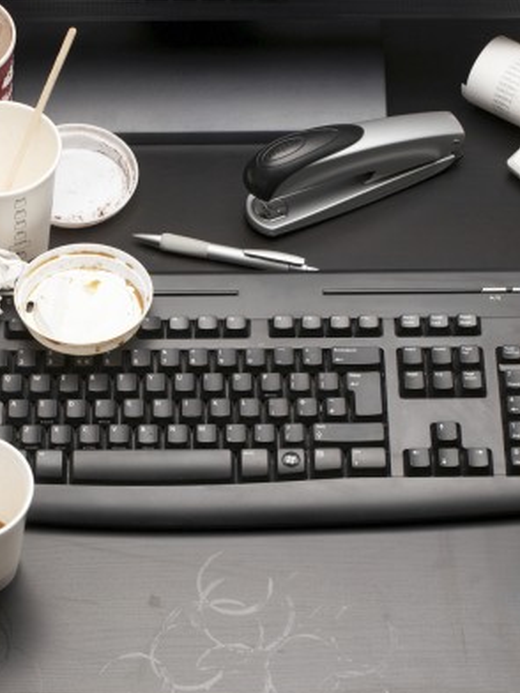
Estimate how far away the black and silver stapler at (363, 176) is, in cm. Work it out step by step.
Edge pixels: (245, 200), (463, 128)
True span parallel to the image plane ≈ 16.5 cm
Apparent span = √((463 - 245)² + (200 - 128)²) = 230 px
Focal length ≈ 1430 px
Distance = focal length · true span / apparent span = 1430 · 16.5 / 230 = 102.6 cm
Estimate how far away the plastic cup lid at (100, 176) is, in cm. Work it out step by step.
Edge pixels: (87, 124), (87, 227)
True span parallel to the image plane ≈ 7.7 cm
Apparent span = 227 - 124 = 103 px
Distance = focal length · true span / apparent span = 1430 · 7.7 / 103 = 106.9 cm
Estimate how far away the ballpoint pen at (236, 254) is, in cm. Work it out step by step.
Edge pixels: (133, 238), (317, 269)
True span parallel to the image plane ≈ 13.1 cm
Apparent span = √((317 - 133)² + (269 - 238)²) = 187 px
Distance = focal length · true span / apparent span = 1430 · 13.1 / 187 = 100.2 cm
